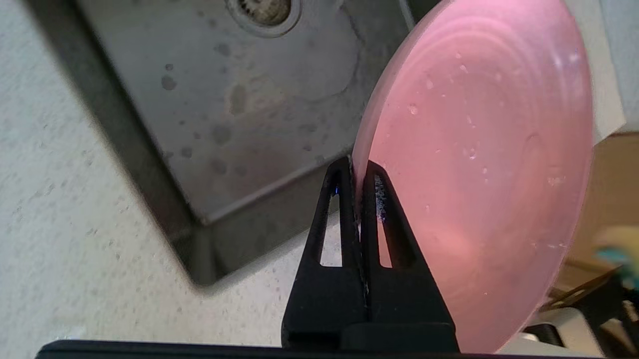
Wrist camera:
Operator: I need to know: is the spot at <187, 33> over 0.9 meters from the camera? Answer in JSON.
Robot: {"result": false}
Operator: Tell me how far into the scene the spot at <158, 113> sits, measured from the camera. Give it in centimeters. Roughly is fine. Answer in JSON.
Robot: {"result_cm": 44}
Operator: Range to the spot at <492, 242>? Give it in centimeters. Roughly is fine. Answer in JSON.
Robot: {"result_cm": 22}
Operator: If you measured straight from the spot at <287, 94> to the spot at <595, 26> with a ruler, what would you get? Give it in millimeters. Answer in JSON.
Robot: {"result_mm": 458}
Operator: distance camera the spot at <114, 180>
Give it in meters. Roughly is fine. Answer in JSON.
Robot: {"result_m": 0.24}
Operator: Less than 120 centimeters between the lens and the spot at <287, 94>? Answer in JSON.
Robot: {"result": true}
